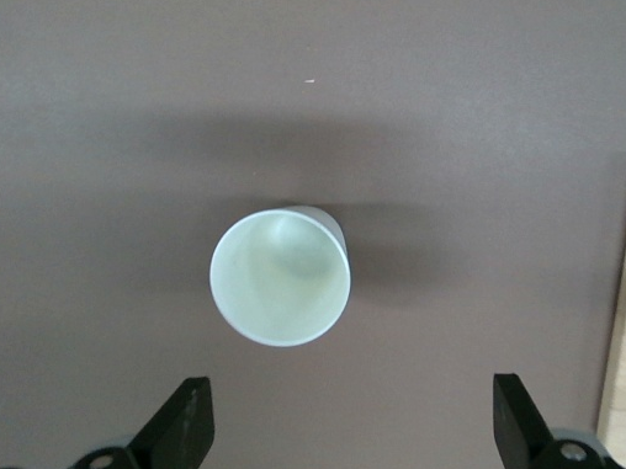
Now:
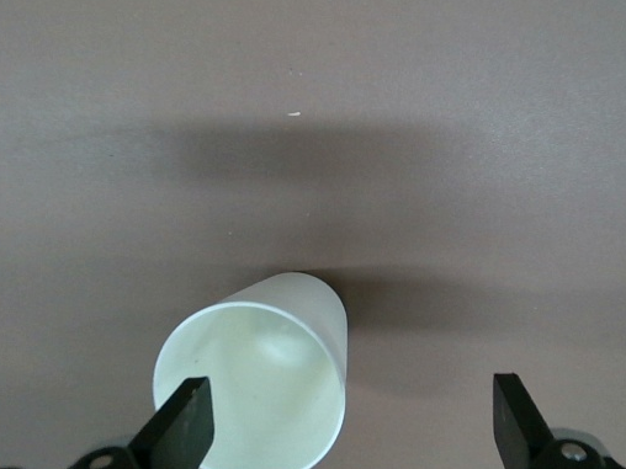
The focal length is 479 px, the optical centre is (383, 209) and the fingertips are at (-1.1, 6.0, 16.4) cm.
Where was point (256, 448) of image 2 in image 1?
[277, 324]
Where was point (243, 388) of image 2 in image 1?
[265, 289]
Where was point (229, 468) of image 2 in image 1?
[259, 332]
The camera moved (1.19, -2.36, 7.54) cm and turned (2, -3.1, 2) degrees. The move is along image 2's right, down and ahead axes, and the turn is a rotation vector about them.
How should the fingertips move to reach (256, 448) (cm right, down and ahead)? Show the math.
In image 1: (277, 324)
Lens distortion: small
Corrected for the turn = (277, 324) rotated by (-2, 3.1, -2) degrees = (307, 344)
Disparity in y = 344 − 448 = -104 px
Pixels from centre = 344 − 209 = 135 px
Depth = (focal length × move down − pixels from centre × move ahead) / disparity = (479 × (-2.36) − 135 × 7.54) / (-104) = (-1130.44 − 1017.9) / (-104) = -2148.34 / (-104) = 20.7 cm
Right of the camera = (x − centre x) × depth / focal length = (256 − 383) × 20.7 / 479 = -5.5 cm
Down from the camera = (y − centre y) × depth / focal length = (448 − 209) × 20.7 / 479 = 10.3 cm
From the fingertips = (right, down, depth) − fingertips = (-5.5, 10.3, 20.7) − (-1.1, 6.0, 16.4) = (-4.4, 4.3, 4.3) cm
If I closed now, would that point be between the fingertips? no
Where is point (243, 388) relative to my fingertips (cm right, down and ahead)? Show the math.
In image 1: (265, 289)
Lens distortion: small
Corrected for the turn = (265, 289) rotated by (-2, 3.1, -2) degrees = (295, 309)
Disparity in y = 309 − 388 = -79 px
Pixels from centre = 309 − 209 = 100 px
Depth = (focal length × move down − pixels from centre × move ahead) / disparity = (479 × (-2.36) − 100 × 7.54) / (-79) = (-1130.44 − 754) / (-79) = -1884.44 / (-79) = 23.9 cm
Right of the camera = (x − centre x) × depth / focal length = (243 − 383) × 23.9 / 479 = -7.0 cm
Down from the camera = (y − centre y) × depth / focal length = (388 − 209) × 23.9 / 479 = 8.9 cm
From the fingertips = (right, down, depth) − fingertips = (-7.0, 8.9, 23.9) − (-1.1, 6.0, 16.4) = (-5.9, 2.9, 7.5) cm
If I closed now, would that point be between the fingertips? no
